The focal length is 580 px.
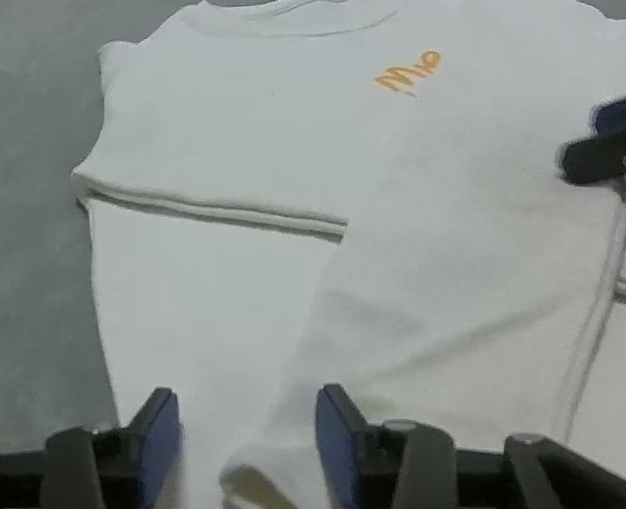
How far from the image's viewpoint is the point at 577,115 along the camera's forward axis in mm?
251

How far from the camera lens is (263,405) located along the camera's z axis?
0.16m

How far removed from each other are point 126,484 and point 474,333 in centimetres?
11.2

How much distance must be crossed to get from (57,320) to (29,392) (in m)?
0.03

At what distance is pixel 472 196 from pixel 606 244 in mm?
55

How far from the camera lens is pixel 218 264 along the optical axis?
206 millimetres

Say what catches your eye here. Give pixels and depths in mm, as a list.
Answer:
- shirt [274,137]: 258 mm

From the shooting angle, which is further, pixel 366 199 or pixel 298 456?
pixel 366 199

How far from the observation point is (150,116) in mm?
274

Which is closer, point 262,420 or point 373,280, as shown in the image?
point 262,420

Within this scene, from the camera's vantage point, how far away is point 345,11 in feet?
1.19

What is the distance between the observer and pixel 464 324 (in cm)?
17.2

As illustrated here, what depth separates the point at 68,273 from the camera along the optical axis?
214 millimetres

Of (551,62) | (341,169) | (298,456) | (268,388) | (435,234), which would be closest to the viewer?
(298,456)

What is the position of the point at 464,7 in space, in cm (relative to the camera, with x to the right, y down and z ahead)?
(10.4, -16.3, 35.2)

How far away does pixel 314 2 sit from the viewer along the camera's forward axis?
0.38 meters

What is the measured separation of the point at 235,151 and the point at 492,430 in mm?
163

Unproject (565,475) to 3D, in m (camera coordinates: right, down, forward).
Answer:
(0.043, 0.036, 0.085)
